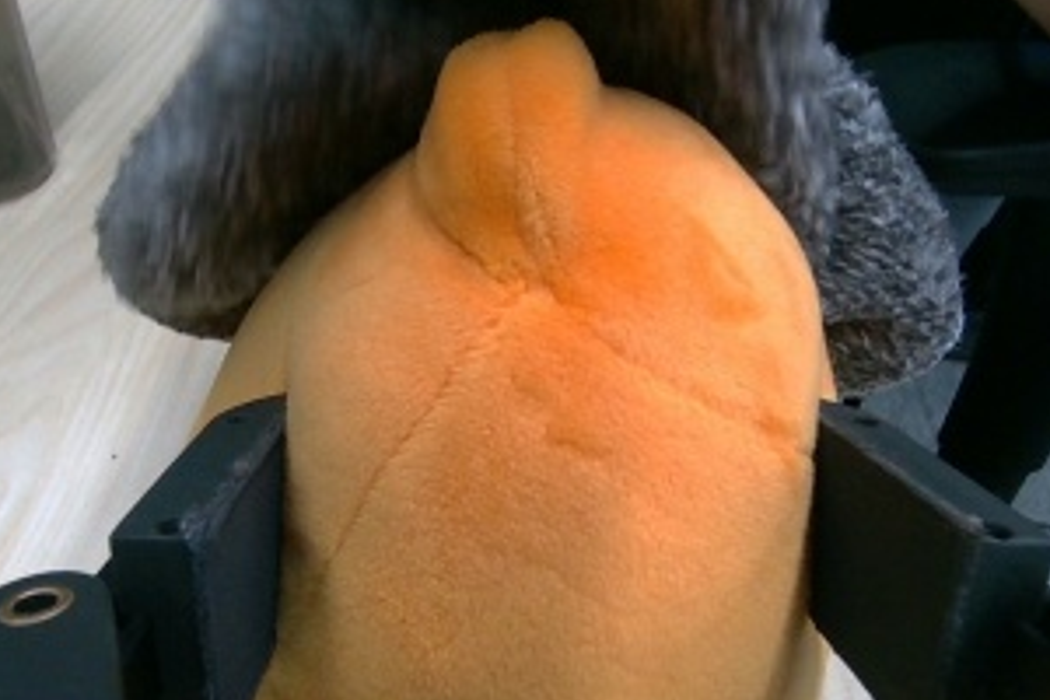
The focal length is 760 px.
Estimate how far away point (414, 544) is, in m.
0.076
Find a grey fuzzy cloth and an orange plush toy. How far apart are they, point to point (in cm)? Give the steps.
Grey fuzzy cloth: pixel (299, 99), depth ≈ 9.7 cm
Orange plush toy: pixel (530, 334), depth ≈ 7.7 cm
Difference in the image plane ≈ 4.2 cm
Depth difference = 9.7 - 7.7 = 2.0 cm
Distance = √(difference in the image plane² + depth difference²) = √(4.2² + 2.0²) = 4.7 cm
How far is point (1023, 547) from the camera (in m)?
0.066
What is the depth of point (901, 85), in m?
0.314
